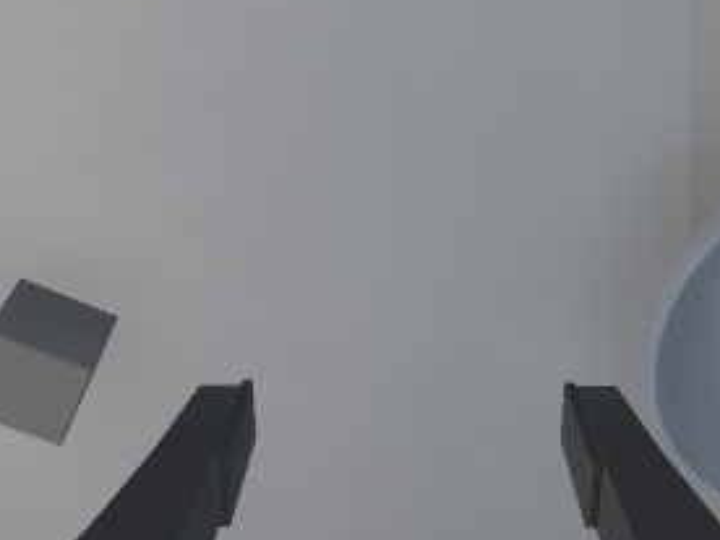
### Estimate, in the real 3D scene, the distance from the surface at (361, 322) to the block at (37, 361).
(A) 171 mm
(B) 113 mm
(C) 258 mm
B

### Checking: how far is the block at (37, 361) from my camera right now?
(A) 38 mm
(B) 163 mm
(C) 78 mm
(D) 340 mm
D

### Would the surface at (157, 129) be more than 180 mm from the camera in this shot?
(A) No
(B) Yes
B

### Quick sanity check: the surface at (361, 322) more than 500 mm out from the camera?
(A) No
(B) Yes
A

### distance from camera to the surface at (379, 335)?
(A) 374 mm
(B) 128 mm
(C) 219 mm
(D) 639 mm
A

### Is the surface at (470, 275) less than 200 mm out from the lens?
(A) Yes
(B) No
B

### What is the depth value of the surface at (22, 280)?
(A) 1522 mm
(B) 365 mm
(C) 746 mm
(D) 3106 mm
B

